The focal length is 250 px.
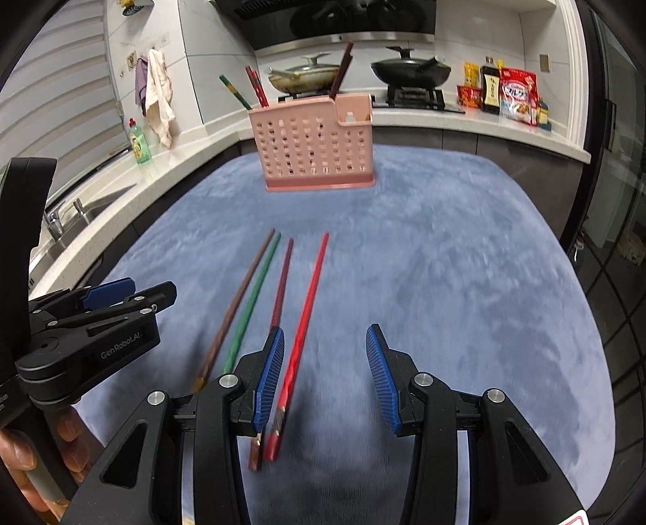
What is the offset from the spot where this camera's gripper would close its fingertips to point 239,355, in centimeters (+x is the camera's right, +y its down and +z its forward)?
(-7.1, 3.2, 6.1)

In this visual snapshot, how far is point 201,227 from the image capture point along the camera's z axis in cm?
35.1

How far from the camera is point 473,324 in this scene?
18.3cm

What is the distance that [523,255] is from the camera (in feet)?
0.750

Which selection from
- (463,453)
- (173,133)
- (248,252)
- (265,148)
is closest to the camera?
(463,453)

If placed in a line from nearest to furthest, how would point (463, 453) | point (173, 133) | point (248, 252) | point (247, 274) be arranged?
1. point (463, 453)
2. point (247, 274)
3. point (248, 252)
4. point (173, 133)

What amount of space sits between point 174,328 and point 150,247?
20.8 centimetres

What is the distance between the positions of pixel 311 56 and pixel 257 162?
61.7cm

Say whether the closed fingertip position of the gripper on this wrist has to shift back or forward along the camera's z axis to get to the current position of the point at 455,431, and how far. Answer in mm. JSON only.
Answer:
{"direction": "back", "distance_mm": 77}

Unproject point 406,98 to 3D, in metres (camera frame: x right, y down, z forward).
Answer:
(0.323, -0.680, 0.776)

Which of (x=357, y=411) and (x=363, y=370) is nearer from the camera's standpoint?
(x=357, y=411)

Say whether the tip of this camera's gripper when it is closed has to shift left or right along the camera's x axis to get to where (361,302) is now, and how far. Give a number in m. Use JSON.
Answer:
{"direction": "right", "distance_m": 0.031}

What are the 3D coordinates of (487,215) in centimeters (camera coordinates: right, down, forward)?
(22.7, -7.7, 28.9)

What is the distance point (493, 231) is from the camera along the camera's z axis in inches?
10.44

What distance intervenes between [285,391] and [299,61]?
1411 mm

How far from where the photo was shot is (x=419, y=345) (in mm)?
179

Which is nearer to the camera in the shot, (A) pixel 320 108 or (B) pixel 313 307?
(B) pixel 313 307

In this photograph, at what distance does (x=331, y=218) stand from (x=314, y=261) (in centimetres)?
8.4

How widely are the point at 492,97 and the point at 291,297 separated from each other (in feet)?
3.655

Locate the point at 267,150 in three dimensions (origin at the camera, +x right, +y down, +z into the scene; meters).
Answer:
(-0.092, -0.193, 0.359)

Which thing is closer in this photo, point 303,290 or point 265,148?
point 303,290

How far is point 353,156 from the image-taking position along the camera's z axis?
0.345 meters

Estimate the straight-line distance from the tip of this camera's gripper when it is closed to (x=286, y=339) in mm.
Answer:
79

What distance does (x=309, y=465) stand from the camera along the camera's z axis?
12.5 centimetres

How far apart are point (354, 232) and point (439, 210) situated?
0.129 meters

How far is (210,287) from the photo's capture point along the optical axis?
25.2cm

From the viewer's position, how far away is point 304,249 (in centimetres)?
27.8
